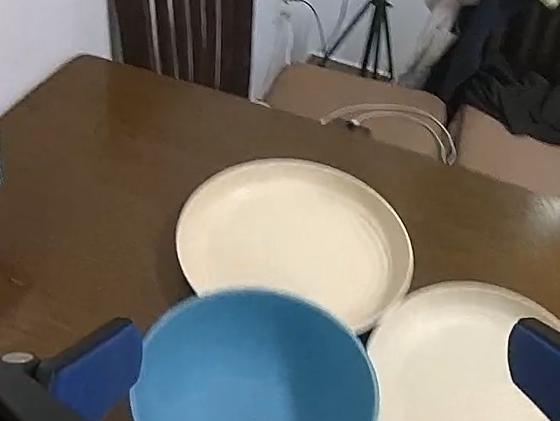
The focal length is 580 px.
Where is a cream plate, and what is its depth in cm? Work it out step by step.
Position in the image: (301, 229)
Opposite edges: (182, 210), (413, 267)
Apparent size = sqrt((413 - 182)^2 + (267 - 210)^2) = 238 px
Physical size ≈ 20.0 cm
Distance from the camera = focal length * physical size / apparent size = 580 * 20.0 / 238 = 48.7 cm
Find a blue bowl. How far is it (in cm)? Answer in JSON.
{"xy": [254, 386], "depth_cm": 38.1}
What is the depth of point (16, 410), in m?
0.075
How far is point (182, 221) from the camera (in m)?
0.464
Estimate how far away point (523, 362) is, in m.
0.128
